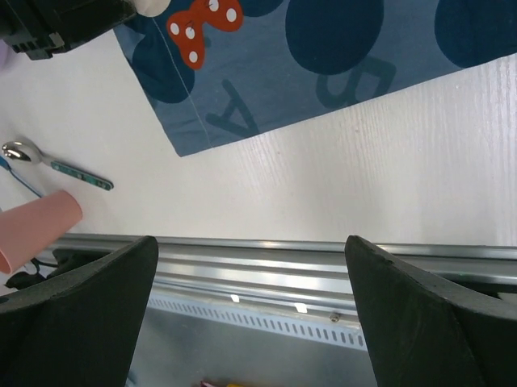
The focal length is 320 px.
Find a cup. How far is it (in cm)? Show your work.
Location: (31, 226)
Edges: (16, 207), (46, 247)
Apparent span = sqrt((46 - 16)^2 + (247 - 207)^2) = 50 px
True span ≈ 7.3 cm
Distance from the camera = focal length * true span / apparent span = 320 * 7.3 / 50 = 46.7 cm
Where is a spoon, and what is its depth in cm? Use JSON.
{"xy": [26, 152], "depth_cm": 48.8}
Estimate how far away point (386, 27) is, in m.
0.215
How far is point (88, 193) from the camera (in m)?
0.489
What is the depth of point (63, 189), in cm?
51.8
